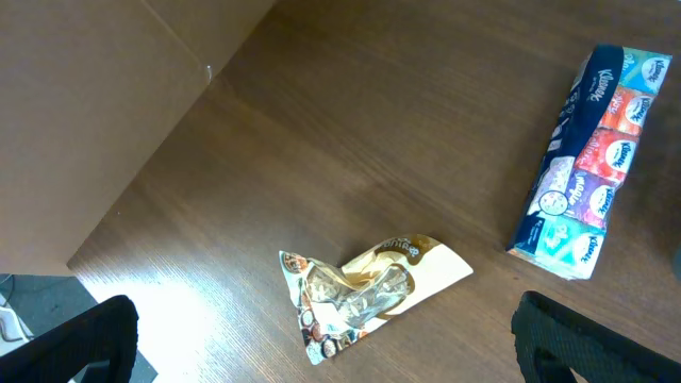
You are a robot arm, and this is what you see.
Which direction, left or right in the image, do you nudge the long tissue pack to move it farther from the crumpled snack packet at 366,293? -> right
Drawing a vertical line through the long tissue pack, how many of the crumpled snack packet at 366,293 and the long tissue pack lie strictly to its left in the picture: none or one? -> one
